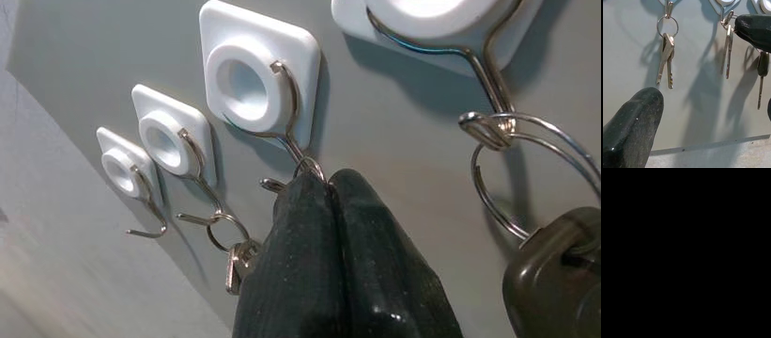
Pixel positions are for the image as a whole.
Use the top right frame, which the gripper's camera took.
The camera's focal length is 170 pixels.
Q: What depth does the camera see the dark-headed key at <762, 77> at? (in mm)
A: The camera is 216 mm from the dark-headed key at <762, 77>.
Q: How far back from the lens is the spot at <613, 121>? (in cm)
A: The depth is 6.8 cm.
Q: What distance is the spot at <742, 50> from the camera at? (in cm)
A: Somewhere near 21.1 cm.
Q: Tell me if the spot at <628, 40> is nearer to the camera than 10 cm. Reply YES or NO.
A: NO
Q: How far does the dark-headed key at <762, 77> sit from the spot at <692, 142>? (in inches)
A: Just about 5.0 in.
